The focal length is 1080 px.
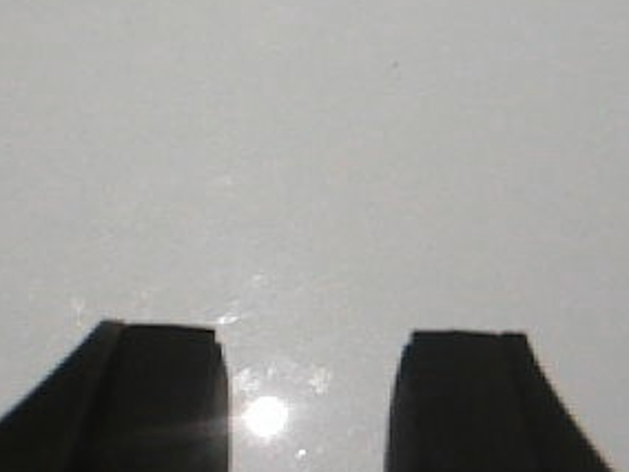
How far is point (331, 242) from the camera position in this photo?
21.64 inches

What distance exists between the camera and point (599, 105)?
0.58m

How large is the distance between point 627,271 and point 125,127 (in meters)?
0.29

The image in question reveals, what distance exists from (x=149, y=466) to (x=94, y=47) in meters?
0.60

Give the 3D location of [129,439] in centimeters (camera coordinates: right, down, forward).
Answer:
(-1.6, 1.8, 9.8)

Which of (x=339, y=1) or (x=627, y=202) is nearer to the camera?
(x=627, y=202)

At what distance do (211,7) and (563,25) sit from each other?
0.21 metres

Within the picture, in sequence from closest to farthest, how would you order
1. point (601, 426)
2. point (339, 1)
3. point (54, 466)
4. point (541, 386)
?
point (54, 466) < point (541, 386) < point (601, 426) < point (339, 1)

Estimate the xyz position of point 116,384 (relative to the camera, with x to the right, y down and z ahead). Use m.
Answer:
(-0.019, 0.014, 0.106)

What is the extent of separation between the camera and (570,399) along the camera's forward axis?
48.1 cm

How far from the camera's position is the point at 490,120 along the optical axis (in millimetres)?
581

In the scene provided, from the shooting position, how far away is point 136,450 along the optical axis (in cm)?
9.6

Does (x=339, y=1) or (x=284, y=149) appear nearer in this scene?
(x=284, y=149)

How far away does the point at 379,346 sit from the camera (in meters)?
0.51

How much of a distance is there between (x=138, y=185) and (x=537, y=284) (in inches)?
8.68

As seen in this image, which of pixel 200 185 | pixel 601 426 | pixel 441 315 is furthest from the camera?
pixel 200 185

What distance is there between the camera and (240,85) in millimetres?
625

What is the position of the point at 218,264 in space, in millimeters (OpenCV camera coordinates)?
(-49, 14, 552)

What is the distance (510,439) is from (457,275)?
43.1cm

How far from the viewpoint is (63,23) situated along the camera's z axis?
680 mm

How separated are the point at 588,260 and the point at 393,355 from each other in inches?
4.13

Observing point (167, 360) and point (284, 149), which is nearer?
point (167, 360)

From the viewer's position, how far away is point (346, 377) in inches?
19.81
